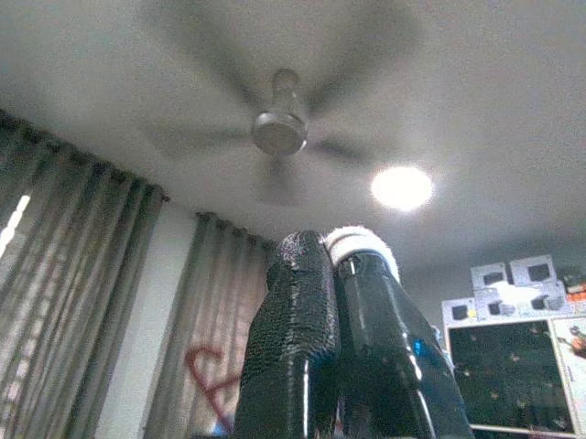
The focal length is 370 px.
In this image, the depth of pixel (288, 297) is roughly 67 millimeters.
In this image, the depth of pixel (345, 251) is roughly 86 millimeters.
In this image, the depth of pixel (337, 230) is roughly 96 millimeters.
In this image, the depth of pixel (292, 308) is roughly 64 millimeters.
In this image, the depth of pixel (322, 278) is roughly 73 millimeters.
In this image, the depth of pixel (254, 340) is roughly 64 millimeters.
